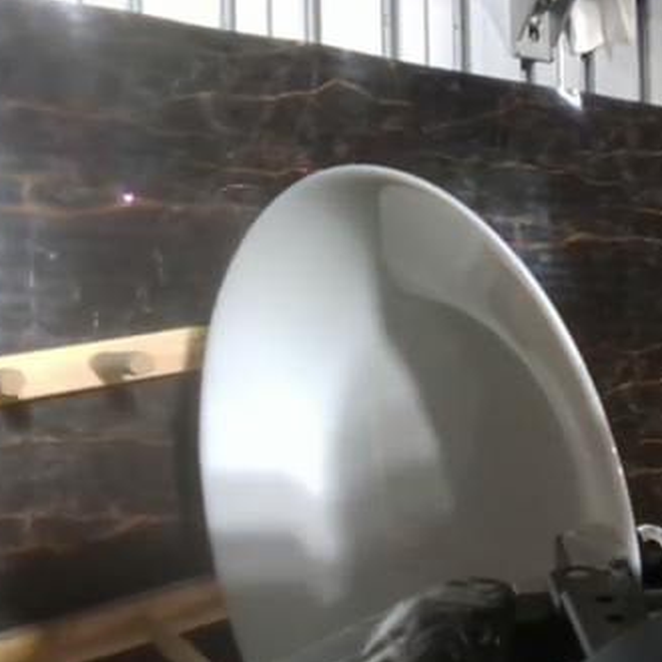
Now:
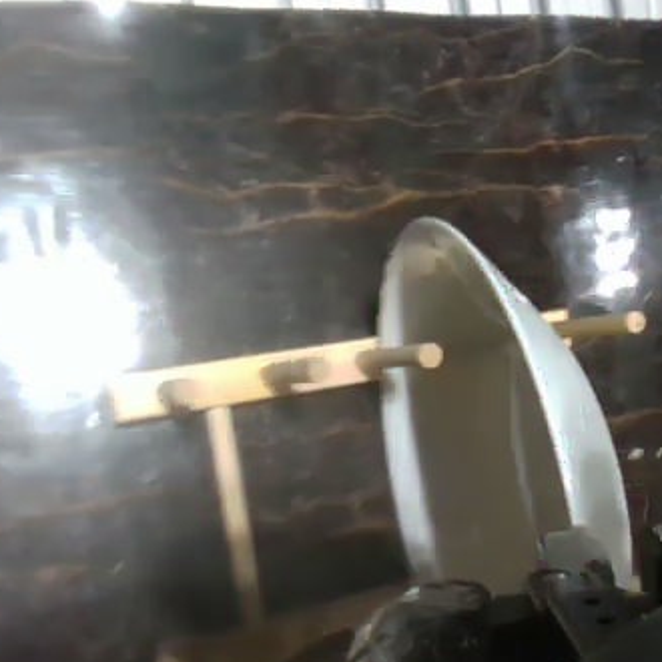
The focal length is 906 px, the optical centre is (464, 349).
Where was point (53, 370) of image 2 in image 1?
out of view
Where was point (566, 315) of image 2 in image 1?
hidden
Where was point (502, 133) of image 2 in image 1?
[249, 152]
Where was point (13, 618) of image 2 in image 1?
out of view
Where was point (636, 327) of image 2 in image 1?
hidden
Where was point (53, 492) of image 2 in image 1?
out of view
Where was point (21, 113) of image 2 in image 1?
out of view
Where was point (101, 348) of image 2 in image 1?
out of view
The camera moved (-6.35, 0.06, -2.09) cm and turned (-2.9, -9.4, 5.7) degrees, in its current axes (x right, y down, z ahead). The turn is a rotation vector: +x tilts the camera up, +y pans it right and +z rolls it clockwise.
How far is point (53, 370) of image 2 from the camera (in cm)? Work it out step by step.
Same point in image 1: out of view, so can't triangulate
Estimated depth ≈ 42.7 cm
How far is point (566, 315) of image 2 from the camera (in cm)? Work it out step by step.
Same point in image 1: hidden, so can't triangulate
Estimated depth ≈ 49.4 cm
